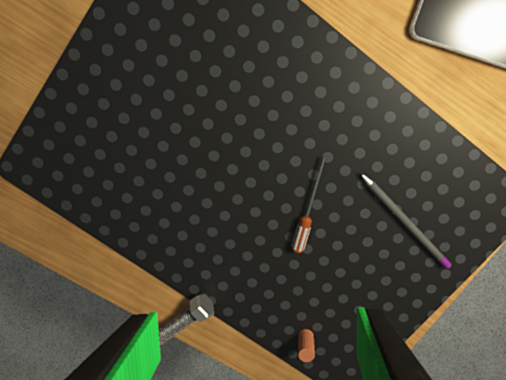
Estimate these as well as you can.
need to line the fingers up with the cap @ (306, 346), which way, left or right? right
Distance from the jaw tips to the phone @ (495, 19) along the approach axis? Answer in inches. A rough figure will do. 9 in
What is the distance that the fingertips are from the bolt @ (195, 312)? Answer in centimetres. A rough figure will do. 28 cm
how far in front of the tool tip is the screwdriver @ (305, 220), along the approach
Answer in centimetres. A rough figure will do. 23 cm
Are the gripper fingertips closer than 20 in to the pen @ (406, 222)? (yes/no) yes
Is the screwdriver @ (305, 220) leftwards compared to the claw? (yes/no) no
